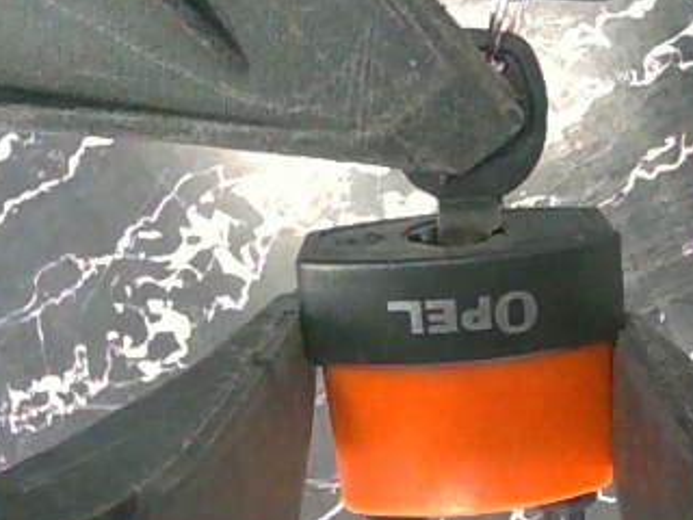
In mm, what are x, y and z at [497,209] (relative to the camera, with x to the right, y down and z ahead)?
(22, -8, 136)

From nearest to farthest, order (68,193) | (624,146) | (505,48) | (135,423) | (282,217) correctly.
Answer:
(135,423) < (505,48) < (624,146) < (282,217) < (68,193)

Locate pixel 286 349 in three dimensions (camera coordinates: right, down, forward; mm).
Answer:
(-7, 11, 124)

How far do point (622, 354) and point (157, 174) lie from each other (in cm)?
35.2

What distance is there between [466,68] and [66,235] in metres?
0.386

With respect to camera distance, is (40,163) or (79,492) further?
(40,163)

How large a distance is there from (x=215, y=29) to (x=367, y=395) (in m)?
0.053

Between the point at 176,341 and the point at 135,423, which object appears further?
the point at 176,341

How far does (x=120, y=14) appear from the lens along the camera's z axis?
0.383 feet

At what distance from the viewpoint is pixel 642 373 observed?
10.9 cm

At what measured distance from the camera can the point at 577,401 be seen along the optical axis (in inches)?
5.15

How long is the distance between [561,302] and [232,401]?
0.158 feet

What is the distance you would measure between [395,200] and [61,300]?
183 millimetres

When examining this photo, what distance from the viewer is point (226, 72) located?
0.120 metres

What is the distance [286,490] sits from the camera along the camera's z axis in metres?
0.123

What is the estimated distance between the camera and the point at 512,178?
129 millimetres

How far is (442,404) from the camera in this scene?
0.425ft

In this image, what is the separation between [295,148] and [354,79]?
0.012 meters

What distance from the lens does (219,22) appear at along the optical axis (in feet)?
0.384

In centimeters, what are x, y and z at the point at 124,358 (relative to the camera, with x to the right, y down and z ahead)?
(-10.7, 4.8, 48.4)

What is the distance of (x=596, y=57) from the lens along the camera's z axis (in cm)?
36.5

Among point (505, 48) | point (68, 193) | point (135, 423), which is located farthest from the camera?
point (68, 193)

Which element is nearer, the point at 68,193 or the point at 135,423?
the point at 135,423
